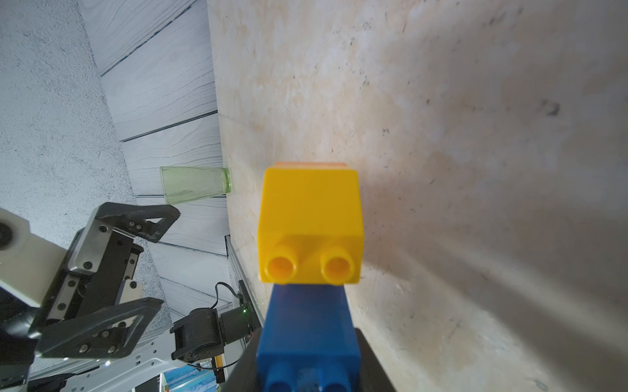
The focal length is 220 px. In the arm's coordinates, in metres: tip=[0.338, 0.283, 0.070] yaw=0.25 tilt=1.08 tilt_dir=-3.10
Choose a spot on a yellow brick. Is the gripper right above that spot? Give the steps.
Yellow brick: pixel (310, 230)
Where the gripper would land: (399, 289)
Error right in the image ≈ 0.006 m (measured in the arm's xy plane; from this camera angle, the point appears left of the landing spot)
Error up in the image ≈ 0.046 m
Image right, in the arm's axes = (cos(yaw), sin(yaw)) = (cos(0.25), sin(0.25)) = (0.969, 0.247)
Image up, in the arm's axes = (-sin(yaw), cos(yaw)) = (-0.247, 0.969)
Move = error right × image right + error up × image up = 0.006 × (0.969, 0.247) + 0.046 × (-0.247, 0.969) = (-0.006, 0.046) m
New position = tip + move = (0.338, 0.283) + (-0.006, 0.046) = (0.332, 0.329) m
Distance to move = √((-0.006)² + 0.046²) = 0.046 m
Lined up (within 0.02 m)? 0.046 ≥ 0.02, so no
